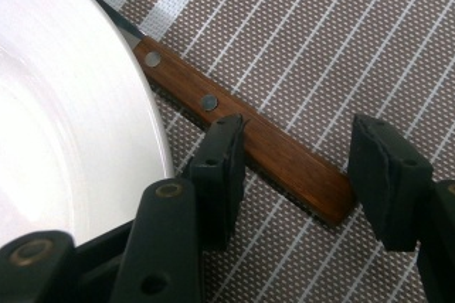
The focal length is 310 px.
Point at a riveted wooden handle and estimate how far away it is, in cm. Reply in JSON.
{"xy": [296, 169], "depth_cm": 11.0}
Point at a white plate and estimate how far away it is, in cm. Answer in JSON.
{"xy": [97, 145], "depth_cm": 8.6}
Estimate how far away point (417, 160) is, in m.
0.070
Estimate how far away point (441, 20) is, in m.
0.118
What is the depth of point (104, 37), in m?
0.086
